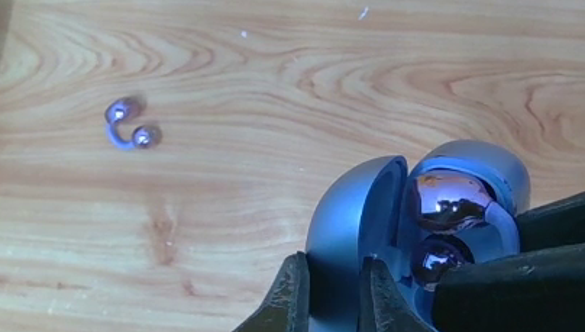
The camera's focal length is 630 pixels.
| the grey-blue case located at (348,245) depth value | 0.13 m |
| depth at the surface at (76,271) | 0.36 m |
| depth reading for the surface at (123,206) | 0.35 m |
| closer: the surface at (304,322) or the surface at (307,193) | the surface at (304,322) |
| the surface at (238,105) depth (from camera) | 0.34 m |
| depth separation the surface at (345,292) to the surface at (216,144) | 0.21 m |
